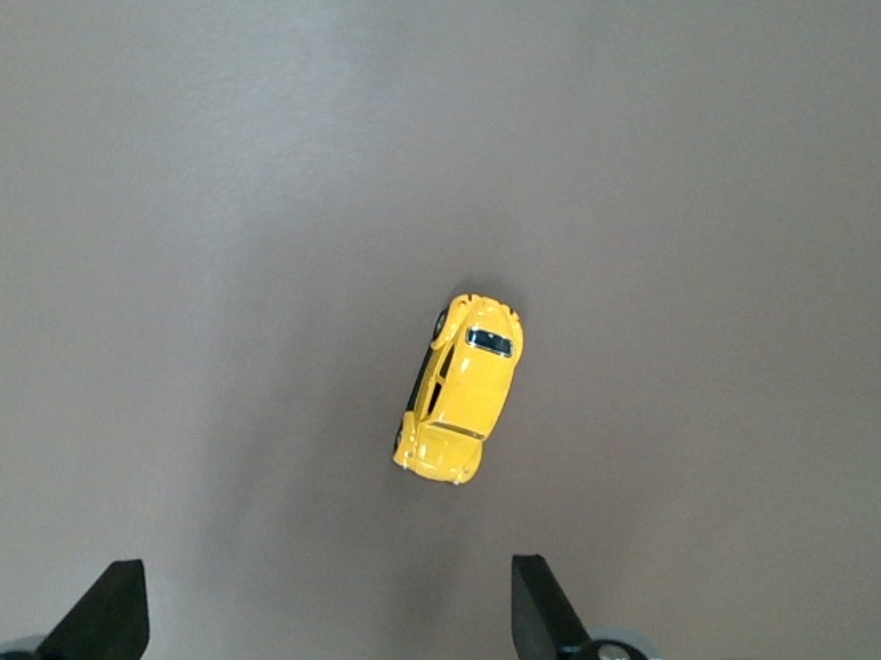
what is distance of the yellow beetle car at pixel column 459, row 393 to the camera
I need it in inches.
~12.8 inches
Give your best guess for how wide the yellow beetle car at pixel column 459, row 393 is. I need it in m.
~0.048 meters
